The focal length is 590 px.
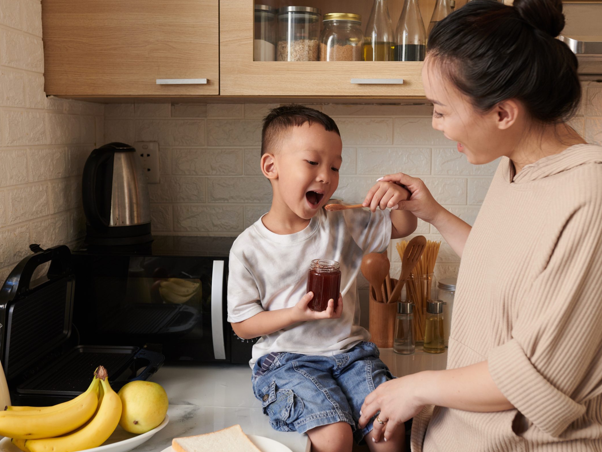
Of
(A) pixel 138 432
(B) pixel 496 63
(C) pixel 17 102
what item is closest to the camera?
(B) pixel 496 63

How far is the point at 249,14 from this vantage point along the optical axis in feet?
5.07

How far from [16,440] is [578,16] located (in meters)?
1.57

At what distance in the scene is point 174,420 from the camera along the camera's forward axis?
1.31 meters

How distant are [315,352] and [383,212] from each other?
36cm

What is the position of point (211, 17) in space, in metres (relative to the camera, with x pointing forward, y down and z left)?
(1.55, -0.54, 0.23)

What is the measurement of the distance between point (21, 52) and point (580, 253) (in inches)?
54.7

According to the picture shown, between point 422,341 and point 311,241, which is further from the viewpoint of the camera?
point 422,341

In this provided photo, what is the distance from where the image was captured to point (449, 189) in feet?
6.27

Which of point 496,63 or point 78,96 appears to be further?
point 78,96

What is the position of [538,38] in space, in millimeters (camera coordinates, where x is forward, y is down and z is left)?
(886, -285, -362)

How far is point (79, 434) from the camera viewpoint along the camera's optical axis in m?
1.15

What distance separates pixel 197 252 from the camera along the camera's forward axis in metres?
1.60

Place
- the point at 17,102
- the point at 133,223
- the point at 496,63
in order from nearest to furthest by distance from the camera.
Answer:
the point at 496,63 → the point at 17,102 → the point at 133,223

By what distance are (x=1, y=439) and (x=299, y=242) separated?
0.73 m

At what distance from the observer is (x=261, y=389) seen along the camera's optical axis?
1319 mm

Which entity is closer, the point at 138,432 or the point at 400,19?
the point at 138,432

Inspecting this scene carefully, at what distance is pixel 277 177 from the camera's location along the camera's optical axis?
4.42ft

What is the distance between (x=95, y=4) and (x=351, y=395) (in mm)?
1199

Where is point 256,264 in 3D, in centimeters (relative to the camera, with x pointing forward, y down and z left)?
(136, 9, 10)

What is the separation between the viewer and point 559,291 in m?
0.81

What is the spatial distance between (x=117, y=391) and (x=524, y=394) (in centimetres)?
91

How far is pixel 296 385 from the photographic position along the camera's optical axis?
1.25 meters
